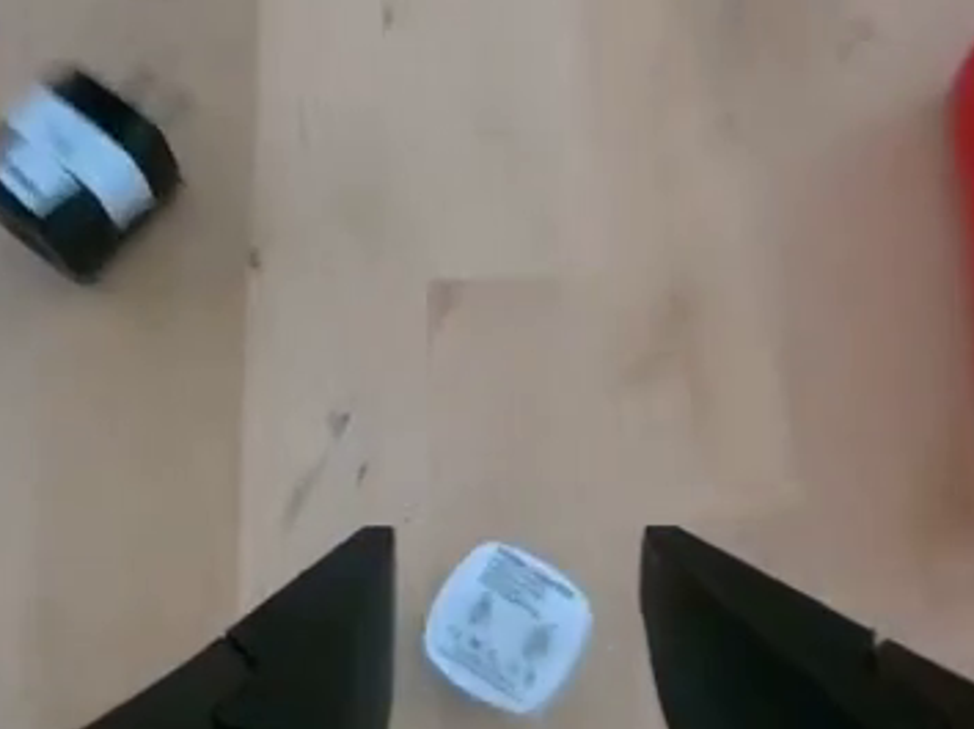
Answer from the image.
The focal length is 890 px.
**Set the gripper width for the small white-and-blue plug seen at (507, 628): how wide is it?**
30 mm.

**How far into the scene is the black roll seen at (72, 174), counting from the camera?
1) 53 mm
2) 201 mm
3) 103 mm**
2) 201 mm

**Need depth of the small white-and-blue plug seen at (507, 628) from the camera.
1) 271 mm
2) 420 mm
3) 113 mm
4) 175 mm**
4) 175 mm

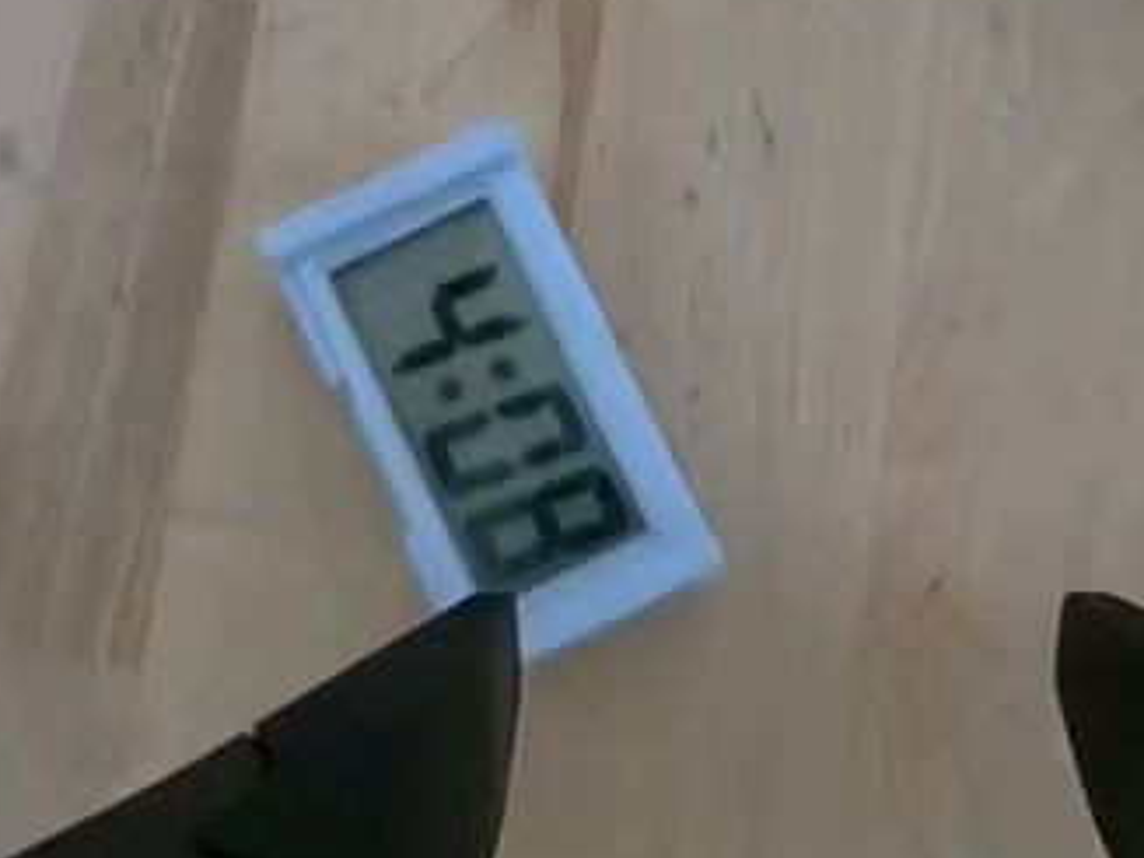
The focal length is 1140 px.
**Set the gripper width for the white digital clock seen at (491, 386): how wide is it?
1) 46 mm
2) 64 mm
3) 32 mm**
3) 32 mm

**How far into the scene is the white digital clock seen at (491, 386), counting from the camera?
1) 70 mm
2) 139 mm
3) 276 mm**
2) 139 mm

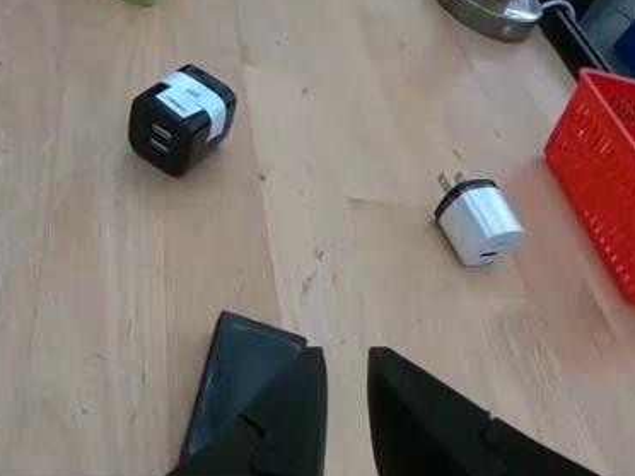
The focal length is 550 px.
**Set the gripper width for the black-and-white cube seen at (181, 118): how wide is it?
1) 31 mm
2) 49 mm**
2) 49 mm

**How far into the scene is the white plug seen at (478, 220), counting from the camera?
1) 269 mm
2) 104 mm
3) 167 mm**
1) 269 mm

